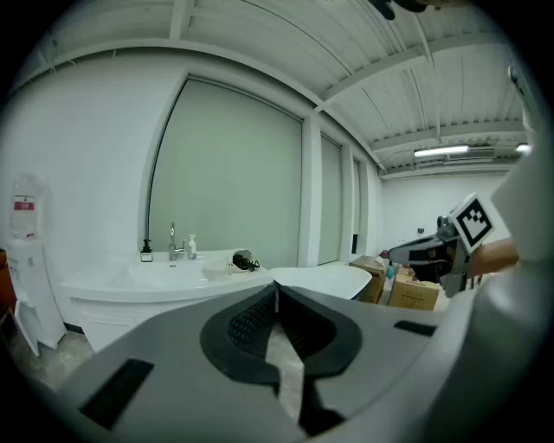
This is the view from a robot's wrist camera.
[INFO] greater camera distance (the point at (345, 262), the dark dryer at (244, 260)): The point at (345, 262).
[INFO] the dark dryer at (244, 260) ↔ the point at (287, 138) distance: 1.6 m.
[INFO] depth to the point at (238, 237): 1.2 m.
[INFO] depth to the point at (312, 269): 1.5 m.
